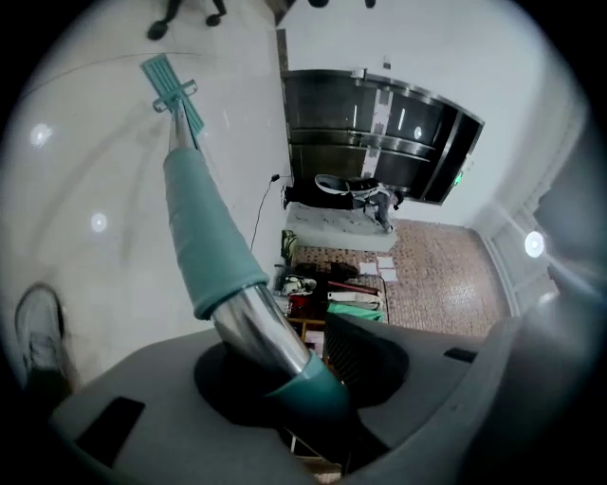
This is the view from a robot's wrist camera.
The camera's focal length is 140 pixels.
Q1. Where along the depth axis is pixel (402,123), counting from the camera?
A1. 1.56 m

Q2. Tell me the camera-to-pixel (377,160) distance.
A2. 2.14 m

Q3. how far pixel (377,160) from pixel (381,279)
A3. 2.03 m

